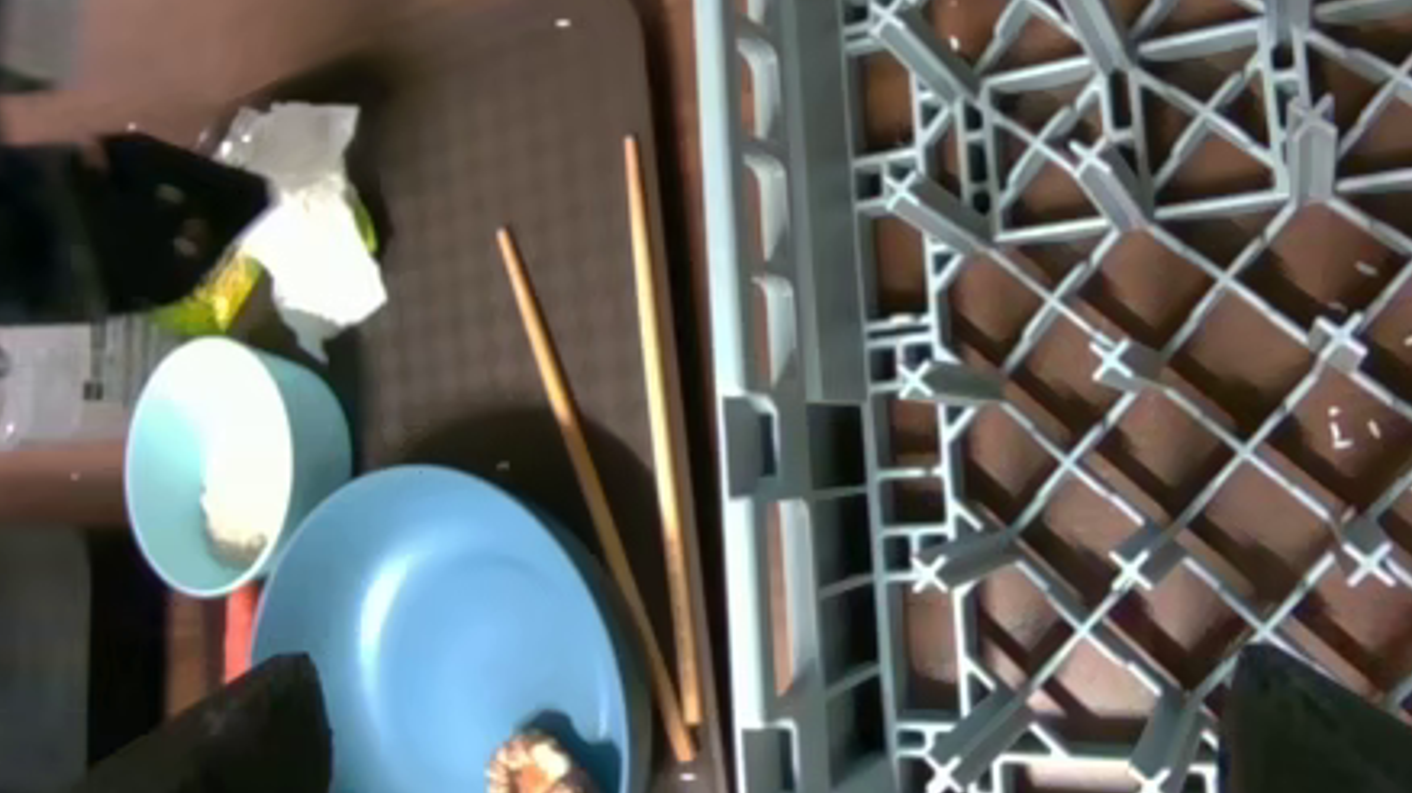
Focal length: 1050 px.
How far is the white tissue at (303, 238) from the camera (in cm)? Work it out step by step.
Real span ≈ 12.3 cm
Endpoints: (282, 103), (323, 358)
Apparent span = sqrt((323 - 282)^2 + (358 - 103)^2) = 258 px
Depth = focal length * real span / apparent span = 1050 * 12.3 / 258 = 50.1 cm
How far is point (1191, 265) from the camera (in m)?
0.34
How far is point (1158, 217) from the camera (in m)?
0.34
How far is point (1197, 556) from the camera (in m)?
0.33
